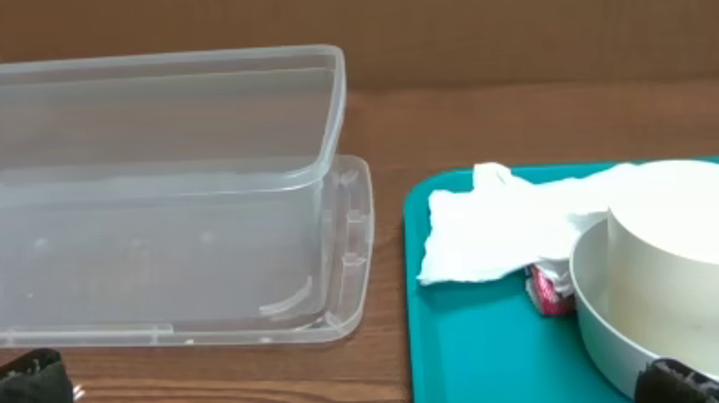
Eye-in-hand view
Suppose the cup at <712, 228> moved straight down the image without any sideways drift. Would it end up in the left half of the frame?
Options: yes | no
no
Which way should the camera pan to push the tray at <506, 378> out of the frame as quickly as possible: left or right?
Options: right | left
left
